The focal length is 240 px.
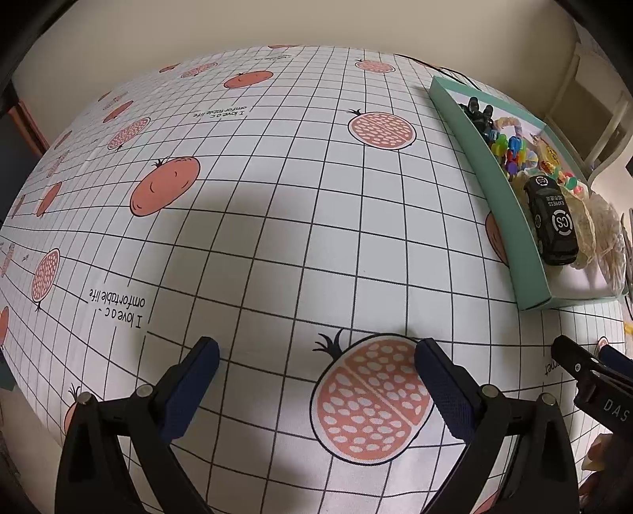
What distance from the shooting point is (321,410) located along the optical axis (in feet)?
0.328

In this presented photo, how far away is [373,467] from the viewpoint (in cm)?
8.7

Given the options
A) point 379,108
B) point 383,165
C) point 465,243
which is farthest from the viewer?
point 379,108

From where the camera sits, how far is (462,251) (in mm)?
133

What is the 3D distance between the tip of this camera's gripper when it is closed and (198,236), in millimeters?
93

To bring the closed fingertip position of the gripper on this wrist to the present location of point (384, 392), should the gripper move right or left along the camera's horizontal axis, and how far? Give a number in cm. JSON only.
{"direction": "right", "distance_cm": 3.3}

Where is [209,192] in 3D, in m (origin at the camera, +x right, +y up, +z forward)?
(-0.074, 0.056, 0.153)

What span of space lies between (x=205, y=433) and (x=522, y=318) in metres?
0.198

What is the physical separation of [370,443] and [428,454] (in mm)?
34

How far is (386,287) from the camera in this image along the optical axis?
0.124m

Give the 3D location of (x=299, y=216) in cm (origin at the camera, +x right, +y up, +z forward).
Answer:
(-0.9, 3.4, 14.3)

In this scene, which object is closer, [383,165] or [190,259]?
[190,259]

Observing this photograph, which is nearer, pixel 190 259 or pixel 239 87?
pixel 190 259

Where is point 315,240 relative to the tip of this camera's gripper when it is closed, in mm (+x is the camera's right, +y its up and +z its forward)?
(0, 53, 5)

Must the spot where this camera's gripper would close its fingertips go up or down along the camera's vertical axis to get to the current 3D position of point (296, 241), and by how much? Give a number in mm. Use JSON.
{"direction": "up", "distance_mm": 52}

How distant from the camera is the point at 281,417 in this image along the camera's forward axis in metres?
0.099

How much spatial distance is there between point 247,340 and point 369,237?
0.087 metres

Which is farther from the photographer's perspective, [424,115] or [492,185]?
[424,115]

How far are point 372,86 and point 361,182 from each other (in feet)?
0.605

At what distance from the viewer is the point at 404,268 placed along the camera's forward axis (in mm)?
129

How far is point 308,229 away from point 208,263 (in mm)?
61

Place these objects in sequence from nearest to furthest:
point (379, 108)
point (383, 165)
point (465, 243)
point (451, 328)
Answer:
point (451, 328) < point (465, 243) < point (383, 165) < point (379, 108)

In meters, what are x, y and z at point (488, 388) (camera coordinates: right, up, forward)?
(0.060, -0.040, 0.062)

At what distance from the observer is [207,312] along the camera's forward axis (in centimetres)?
11.9

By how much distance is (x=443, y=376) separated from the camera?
0.261 ft

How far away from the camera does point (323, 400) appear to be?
0.102 m

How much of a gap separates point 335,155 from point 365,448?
18.6cm
